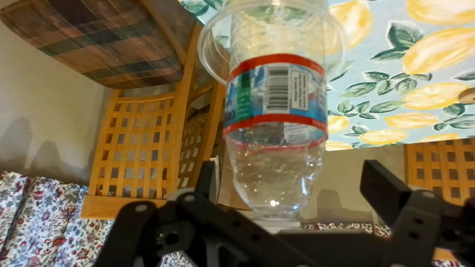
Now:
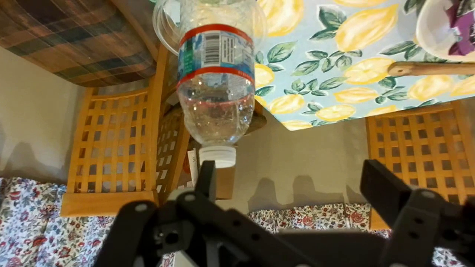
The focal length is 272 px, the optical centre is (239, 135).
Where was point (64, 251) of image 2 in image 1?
[83, 253]
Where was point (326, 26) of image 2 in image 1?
[394, 46]
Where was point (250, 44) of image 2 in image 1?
[324, 79]
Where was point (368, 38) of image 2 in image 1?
[445, 60]
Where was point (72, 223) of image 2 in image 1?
[91, 224]
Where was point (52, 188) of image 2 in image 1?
[75, 189]
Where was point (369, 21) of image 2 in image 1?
[451, 41]
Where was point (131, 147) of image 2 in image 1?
[154, 153]
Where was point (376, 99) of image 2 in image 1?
[435, 126]
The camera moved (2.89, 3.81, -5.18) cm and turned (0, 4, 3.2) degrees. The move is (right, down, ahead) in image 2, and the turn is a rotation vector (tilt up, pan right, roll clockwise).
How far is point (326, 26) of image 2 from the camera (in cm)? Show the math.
In image 1: (394, 46)
Lens distortion: small
Without the rotation = (394, 46) rotated by (0, -4, -3.2) degrees = (365, 41)
Disparity in x = 365 - 326 = 39 px
Pixels from centre = 365 - 239 = 126 px
Depth = (focal length * move right - pixels from centre * move ahead) / disparity = (272 * 2.89 - 126 * (-5.18)) / 39 = (786.08 - (-652.68)) / 39 = 1438.76 / 39 = 36.9 cm
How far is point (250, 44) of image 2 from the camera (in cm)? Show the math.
In image 1: (324, 79)
Lens distortion: small
Without the rotation = (324, 79) rotated by (0, -4, -3.2) degrees = (300, 76)
Disparity in x = 300 - 250 = 50 px
Pixels from centre = 300 - 239 = 61 px
Depth = (focal length * move right - pixels from centre * move ahead) / disparity = (272 * 2.89 - 61 * (-5.18)) / 50 = (786.08 - (-315.98)) / 50 = 1102.06 / 50 = 22.0 cm
